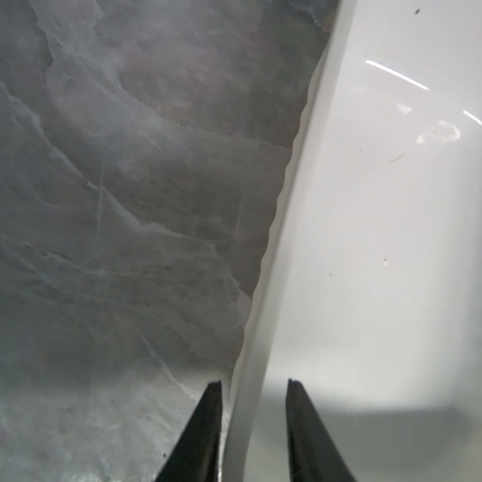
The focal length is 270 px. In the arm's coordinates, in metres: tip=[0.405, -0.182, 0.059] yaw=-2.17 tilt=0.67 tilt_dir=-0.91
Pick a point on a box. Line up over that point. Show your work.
Box: at (429, 250)
Going straight down, the gripper lands at: (239, 363)
Offset right in the picture ≈ 0.111 m
Offset up in the picture ≈ 0.055 m
Picture right, in the arm's axes = (cos(yaw), sin(yaw)) = (cos(-2.17), sin(-2.17)) = (-0.564, -0.826)
Picture up, in the arm's axes = (-sin(yaw), cos(yaw)) = (0.826, -0.564)
Move = offset right × picture right + offset up × picture up = 0.111 × (-0.564, -0.826) + 0.055 × (0.826, -0.564) = (-0.017, -0.123) m
Target = tip + move = (0.405, -0.182) + (-0.017, -0.123) = (0.388, -0.305) m
Distance to move = √((-0.017)² + (-0.123)²) = 0.124 m
Lined up to begin with (within 0.02 m)? 0.124 ≥ 0.02, so no
